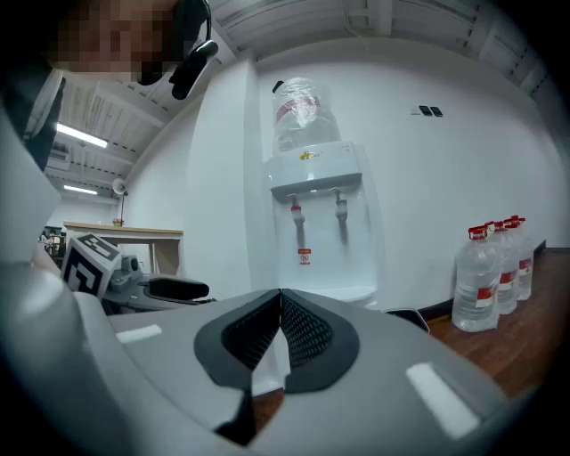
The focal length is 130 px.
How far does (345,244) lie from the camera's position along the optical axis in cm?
31.8

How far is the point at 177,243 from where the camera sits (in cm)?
111.5

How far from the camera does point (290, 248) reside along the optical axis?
35.8 cm

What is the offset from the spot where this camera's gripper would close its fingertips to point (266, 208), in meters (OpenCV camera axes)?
(-0.041, -0.097, 0.253)

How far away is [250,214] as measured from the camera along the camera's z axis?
25.34 inches

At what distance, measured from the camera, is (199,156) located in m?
0.772

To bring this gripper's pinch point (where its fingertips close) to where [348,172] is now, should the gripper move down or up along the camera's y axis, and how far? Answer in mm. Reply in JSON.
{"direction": "up", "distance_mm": 182}

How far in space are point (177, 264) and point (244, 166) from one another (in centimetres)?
124.6

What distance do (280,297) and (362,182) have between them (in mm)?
321

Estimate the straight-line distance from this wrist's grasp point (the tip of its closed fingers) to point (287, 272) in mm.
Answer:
251

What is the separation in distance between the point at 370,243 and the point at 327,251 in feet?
0.351

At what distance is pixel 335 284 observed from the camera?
12.45 inches

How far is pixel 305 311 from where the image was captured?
0.237ft

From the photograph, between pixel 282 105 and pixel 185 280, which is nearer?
pixel 185 280

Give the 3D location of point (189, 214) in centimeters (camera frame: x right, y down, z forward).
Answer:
(-60.4, -7.0, 74.5)

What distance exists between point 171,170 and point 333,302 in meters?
1.978

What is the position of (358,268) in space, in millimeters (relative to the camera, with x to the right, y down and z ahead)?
(184, 108, 300)

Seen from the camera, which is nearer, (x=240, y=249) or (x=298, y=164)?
(x=298, y=164)

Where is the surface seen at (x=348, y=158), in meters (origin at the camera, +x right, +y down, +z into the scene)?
(0.161, -0.166, 0.298)

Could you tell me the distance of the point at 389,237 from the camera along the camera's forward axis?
559 millimetres

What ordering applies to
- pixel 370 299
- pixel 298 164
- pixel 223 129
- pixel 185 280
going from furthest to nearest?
1. pixel 223 129
2. pixel 298 164
3. pixel 370 299
4. pixel 185 280

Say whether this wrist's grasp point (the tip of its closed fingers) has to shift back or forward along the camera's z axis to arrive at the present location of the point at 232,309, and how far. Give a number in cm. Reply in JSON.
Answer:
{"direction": "back", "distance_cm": 3.7}

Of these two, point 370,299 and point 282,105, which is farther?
point 282,105

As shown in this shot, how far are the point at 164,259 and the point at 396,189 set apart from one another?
2.220 m

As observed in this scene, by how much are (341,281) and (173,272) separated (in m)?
1.667

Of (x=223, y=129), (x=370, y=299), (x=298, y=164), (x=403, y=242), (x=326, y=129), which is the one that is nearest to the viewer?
(x=370, y=299)

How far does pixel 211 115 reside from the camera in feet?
2.627
